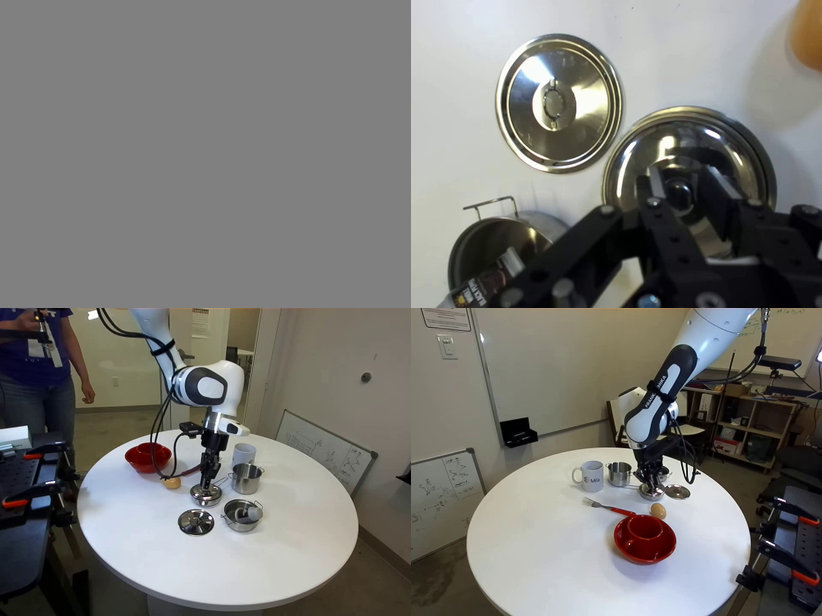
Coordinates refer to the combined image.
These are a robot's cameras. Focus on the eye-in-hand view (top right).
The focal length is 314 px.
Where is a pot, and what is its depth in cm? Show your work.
Location: (482, 239)
Endpoints: (452, 250), (552, 216)
Size in pixels = √((552 - 452)² + (250 - 216)²) = 106 px
Real size ≈ 7.4 cm
Depth = focal length · real size / size in pixels = 314 · 7.4 / 106 = 21.9 cm
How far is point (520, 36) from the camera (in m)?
0.24
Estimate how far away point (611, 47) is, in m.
0.22
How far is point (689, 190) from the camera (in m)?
0.18
